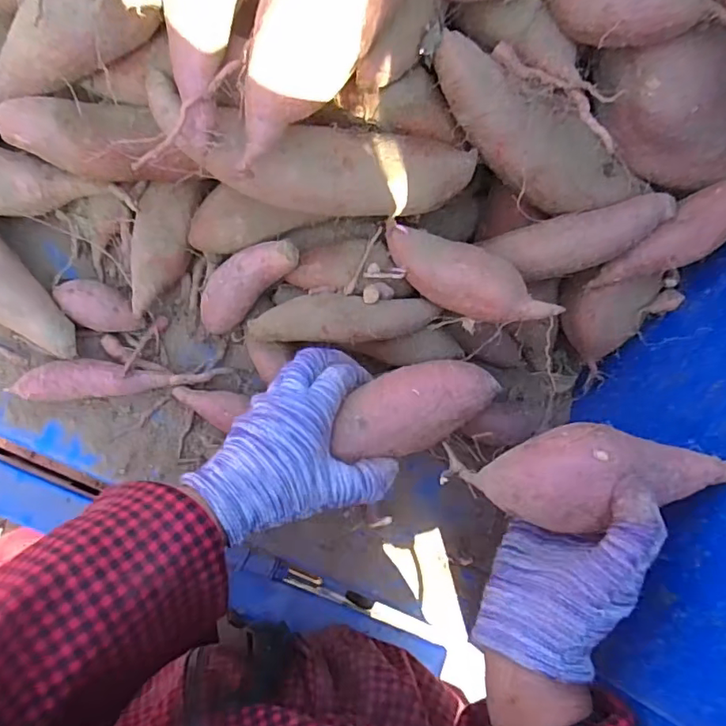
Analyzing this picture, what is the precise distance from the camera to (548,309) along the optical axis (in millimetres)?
379

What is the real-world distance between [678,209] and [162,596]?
1.371 feet

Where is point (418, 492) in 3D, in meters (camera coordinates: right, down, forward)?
(0.050, 0.117, 0.480)

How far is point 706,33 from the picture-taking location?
0.34 m

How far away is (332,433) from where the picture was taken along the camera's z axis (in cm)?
35.1

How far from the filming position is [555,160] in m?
0.38

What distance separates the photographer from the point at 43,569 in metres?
0.24

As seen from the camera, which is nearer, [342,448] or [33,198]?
[342,448]

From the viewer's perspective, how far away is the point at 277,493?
1.035ft

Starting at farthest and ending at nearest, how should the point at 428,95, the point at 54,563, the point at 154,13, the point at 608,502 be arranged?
1. the point at 428,95
2. the point at 154,13
3. the point at 608,502
4. the point at 54,563

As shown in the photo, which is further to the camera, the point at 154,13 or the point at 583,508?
the point at 154,13

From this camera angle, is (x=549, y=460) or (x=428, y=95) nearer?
(x=549, y=460)

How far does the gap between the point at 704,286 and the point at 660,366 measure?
6.9 centimetres

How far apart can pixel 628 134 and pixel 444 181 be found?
5.11 inches

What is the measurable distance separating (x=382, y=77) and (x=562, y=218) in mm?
163

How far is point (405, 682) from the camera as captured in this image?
14.72 inches

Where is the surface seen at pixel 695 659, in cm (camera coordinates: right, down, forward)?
(17.6, 15.7, 28.3)

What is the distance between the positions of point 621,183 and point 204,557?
384 millimetres

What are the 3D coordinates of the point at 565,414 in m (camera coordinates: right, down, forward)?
(0.190, 0.049, 0.507)

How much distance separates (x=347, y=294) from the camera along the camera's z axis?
0.40 m

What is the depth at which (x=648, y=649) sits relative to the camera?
30.8cm

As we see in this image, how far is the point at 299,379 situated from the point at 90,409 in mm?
199

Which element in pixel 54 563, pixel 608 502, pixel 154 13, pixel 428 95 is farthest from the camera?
pixel 428 95
